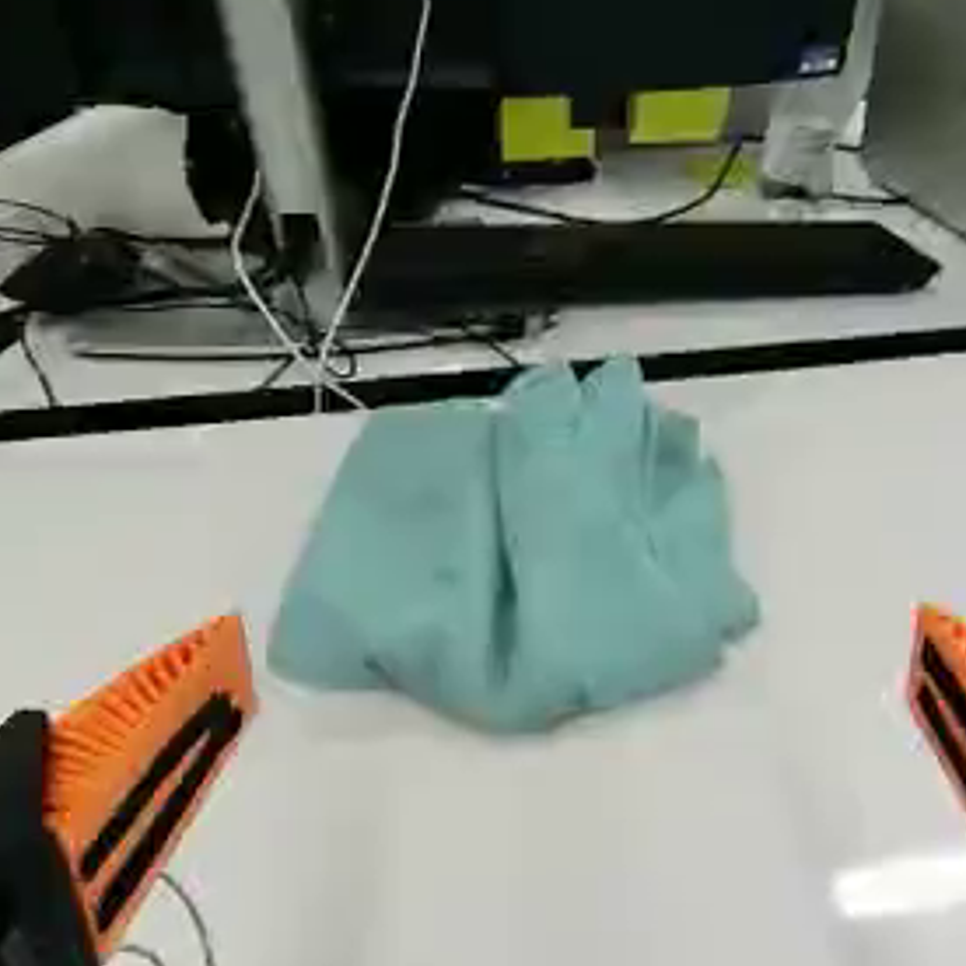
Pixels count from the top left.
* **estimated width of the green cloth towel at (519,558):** 217 mm
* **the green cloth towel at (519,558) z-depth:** 370 mm
